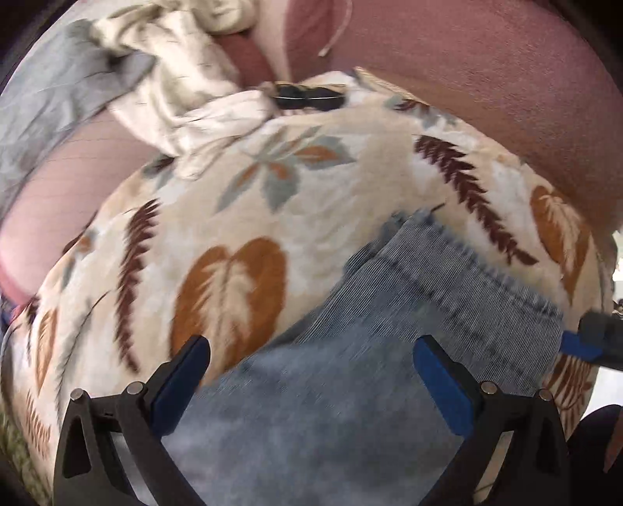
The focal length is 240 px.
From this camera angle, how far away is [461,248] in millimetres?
163

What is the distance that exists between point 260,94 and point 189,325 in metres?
0.324

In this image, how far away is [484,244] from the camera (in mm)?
178

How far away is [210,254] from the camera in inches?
8.61

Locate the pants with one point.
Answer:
(350,369)

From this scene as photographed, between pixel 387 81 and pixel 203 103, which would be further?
pixel 387 81

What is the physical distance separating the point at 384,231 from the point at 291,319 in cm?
10.5

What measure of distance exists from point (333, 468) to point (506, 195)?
318 millimetres

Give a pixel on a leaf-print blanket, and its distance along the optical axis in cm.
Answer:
(272, 187), 24.7 cm

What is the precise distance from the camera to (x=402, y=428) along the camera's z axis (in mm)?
119

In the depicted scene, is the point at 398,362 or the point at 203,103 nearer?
the point at 398,362

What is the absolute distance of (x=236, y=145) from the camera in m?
0.297

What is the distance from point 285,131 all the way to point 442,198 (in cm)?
22.3

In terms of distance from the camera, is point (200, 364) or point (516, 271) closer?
point (200, 364)

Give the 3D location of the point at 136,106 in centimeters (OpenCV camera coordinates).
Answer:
(-29.2, -27.3, 24.7)

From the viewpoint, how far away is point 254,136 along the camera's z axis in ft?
0.987

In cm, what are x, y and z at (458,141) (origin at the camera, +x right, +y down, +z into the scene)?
(20.0, -17.3, 24.3)

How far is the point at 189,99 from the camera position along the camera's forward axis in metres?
0.281

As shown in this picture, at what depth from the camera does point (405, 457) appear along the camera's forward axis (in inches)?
4.22
